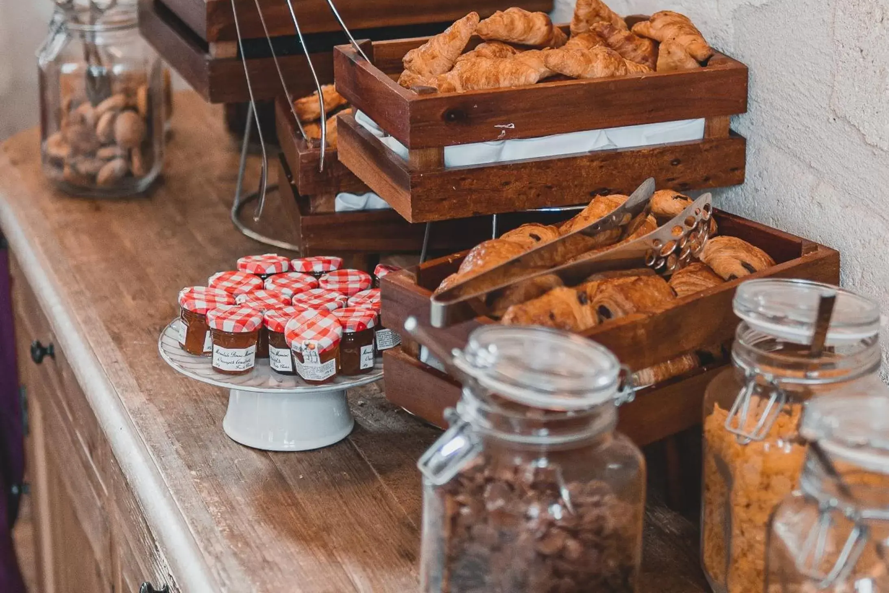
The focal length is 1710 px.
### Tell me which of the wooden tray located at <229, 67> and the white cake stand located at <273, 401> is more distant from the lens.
wooden tray

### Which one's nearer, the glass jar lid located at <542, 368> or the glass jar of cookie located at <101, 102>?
glass jar lid

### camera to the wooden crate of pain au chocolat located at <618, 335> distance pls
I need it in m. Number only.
1.17

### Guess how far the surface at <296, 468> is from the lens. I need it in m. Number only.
1.36

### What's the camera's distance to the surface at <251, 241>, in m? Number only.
1.81

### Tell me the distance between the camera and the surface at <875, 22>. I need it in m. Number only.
1.28

